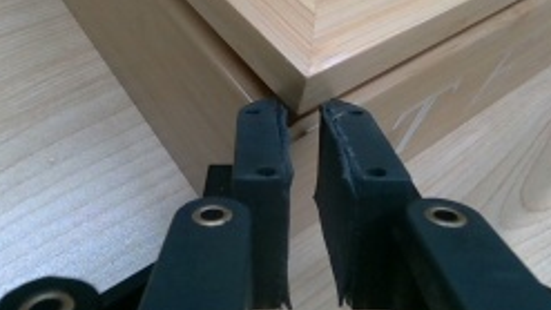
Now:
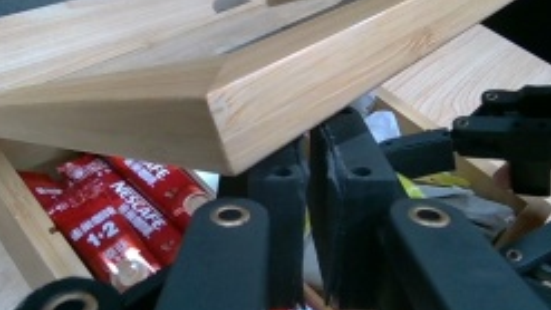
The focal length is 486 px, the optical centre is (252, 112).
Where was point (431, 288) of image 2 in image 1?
on the gripper
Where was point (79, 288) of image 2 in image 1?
on the gripper
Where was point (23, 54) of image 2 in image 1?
out of view
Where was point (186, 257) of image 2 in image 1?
on the gripper
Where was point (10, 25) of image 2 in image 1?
out of view
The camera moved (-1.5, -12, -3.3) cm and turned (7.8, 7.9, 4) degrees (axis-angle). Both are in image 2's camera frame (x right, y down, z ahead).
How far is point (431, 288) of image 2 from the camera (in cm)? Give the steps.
In image 1: it moves with the camera, so can't triangulate
Depth by eye: about 5.6 cm
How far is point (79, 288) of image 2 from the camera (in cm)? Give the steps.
In image 1: it moves with the camera, so can't triangulate
Depth by eye: about 5.9 cm
